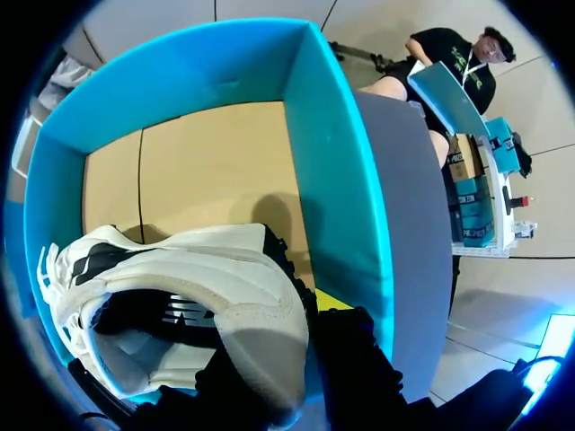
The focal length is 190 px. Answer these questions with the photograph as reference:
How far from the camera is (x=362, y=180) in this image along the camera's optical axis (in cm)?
10.3

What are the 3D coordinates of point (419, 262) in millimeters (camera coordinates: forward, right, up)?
(276, 207, -72)

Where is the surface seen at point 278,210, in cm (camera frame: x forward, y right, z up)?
(22.1, -2.5, 1.2)

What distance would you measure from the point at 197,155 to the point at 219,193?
5.9 cm

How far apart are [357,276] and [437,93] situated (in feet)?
2.887

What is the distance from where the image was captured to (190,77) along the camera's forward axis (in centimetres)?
13.3

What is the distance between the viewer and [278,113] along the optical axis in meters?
0.226

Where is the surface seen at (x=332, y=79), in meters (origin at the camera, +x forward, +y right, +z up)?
(0.102, 0.023, 0.097)

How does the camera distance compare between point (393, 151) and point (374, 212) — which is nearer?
point (374, 212)

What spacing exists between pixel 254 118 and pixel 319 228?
0.167 meters

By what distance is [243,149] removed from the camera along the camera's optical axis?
0.701 ft

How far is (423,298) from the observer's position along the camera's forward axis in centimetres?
27.8

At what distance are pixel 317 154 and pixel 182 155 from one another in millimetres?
168

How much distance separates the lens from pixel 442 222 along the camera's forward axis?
0.300 meters

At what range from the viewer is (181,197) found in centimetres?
19.4

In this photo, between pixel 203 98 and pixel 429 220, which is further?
pixel 429 220

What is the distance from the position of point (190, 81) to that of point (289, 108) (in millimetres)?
127

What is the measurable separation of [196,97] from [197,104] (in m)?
0.015

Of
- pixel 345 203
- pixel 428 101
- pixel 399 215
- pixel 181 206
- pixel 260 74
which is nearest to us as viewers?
pixel 345 203

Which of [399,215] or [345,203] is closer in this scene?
[345,203]

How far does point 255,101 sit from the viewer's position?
218mm

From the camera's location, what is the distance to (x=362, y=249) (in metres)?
0.115

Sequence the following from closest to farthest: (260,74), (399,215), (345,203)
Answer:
(345,203) < (260,74) < (399,215)
